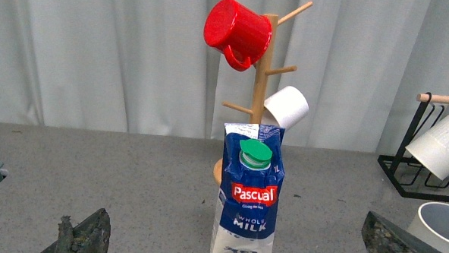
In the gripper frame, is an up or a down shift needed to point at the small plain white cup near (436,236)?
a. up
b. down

b.

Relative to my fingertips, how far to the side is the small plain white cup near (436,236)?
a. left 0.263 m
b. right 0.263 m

b.

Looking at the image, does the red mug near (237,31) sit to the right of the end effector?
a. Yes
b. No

a.

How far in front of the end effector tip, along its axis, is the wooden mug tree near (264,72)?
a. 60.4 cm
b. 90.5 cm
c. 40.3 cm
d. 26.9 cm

c.

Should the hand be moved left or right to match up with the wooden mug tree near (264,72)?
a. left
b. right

b.

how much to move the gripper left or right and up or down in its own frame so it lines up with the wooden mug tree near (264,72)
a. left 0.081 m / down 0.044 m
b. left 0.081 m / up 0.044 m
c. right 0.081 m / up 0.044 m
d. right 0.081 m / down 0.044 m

d.

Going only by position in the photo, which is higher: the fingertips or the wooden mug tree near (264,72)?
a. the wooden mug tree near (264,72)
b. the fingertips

a.

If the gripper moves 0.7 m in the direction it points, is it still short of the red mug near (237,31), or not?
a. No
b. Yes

a.

